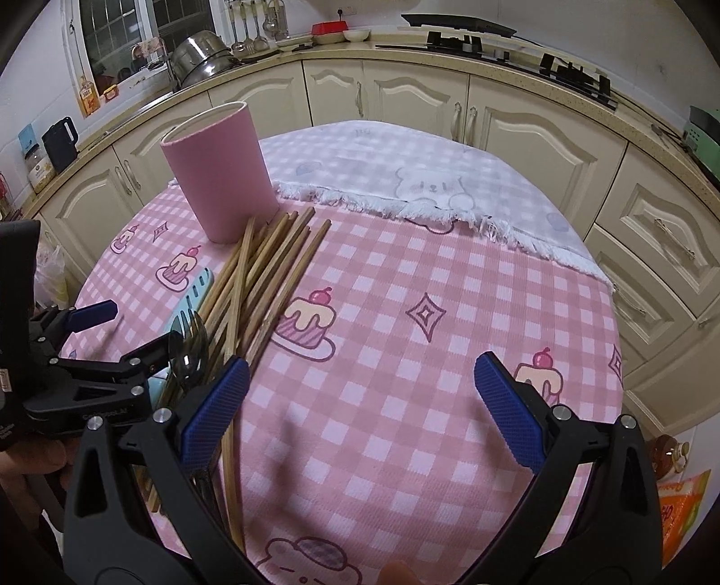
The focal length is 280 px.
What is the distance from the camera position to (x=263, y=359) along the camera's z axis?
161 millimetres

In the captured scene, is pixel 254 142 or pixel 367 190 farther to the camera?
pixel 367 190

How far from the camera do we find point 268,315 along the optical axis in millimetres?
176

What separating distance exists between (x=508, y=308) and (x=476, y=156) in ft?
0.703

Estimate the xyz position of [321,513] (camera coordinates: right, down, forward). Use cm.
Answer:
(-2.1, 12.0, 10.1)

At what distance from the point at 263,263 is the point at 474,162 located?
0.837ft

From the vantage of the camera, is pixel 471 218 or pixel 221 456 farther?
pixel 471 218

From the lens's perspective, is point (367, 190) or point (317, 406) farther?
point (367, 190)

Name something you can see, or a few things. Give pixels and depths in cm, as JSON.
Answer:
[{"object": "white cloth", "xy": [405, 166], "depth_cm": 28.5}, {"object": "pink checked cloth", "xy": [405, 360], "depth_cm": 15.5}, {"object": "cup", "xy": [220, 173], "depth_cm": 18.6}]

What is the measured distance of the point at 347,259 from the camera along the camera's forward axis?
0.683 feet

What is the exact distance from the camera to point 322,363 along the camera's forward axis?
0.518 ft

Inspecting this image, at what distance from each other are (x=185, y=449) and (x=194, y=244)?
0.232 metres

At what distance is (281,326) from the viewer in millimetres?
176

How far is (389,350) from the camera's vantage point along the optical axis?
0.160 metres

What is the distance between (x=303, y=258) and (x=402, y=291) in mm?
80

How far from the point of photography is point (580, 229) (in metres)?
0.513

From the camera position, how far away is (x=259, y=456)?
0.122 m

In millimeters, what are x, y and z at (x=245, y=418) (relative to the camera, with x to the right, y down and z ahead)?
(-68, 83, 137)
